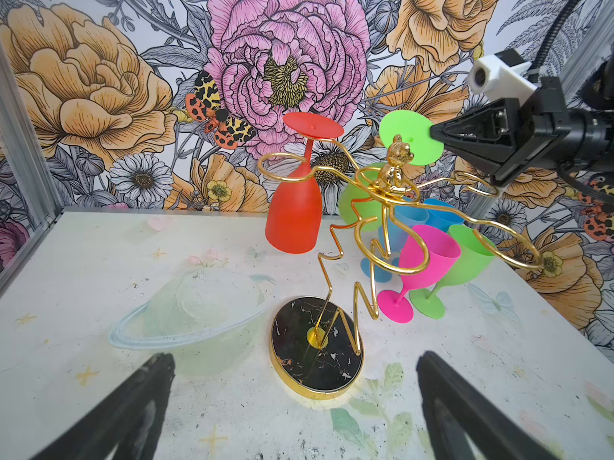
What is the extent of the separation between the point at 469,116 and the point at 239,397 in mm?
437

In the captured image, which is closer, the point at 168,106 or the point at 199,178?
the point at 168,106

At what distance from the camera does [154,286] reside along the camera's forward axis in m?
0.448

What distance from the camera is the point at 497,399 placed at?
0.447 m

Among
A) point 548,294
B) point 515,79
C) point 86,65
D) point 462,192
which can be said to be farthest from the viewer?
point 462,192

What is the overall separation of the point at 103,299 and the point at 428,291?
631 millimetres

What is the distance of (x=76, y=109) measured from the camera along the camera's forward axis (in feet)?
1.520

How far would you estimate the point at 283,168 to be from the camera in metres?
0.647

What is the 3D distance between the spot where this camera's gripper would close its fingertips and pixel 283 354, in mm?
325

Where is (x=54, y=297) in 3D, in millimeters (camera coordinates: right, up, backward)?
(-398, -99, -393)

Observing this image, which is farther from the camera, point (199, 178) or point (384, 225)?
point (199, 178)

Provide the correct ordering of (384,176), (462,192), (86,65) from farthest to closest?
(462,192), (86,65), (384,176)

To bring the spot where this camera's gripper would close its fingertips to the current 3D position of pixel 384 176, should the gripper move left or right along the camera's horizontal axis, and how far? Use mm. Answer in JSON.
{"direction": "right", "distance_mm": 80}

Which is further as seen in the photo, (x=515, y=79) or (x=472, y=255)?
(x=472, y=255)

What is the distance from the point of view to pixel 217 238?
57.3cm

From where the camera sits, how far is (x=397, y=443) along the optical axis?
36.5 cm

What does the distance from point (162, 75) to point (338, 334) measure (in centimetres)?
54.4

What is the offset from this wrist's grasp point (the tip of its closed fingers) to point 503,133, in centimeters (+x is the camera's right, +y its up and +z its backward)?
(20.8, 14.2, -17.9)

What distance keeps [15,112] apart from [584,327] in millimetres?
1287

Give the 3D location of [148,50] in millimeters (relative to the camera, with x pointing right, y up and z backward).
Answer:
(-284, 302, -442)

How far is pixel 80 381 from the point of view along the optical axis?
32.5 centimetres

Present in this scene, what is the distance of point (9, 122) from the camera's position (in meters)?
0.424

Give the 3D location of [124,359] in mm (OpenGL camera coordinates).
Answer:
(-255, -168, -355)

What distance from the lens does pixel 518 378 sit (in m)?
0.487

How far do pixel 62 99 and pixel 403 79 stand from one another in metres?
0.691

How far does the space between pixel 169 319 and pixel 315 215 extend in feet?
0.934

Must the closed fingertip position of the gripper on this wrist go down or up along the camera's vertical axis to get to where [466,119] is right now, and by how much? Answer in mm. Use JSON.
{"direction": "up", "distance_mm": 166}
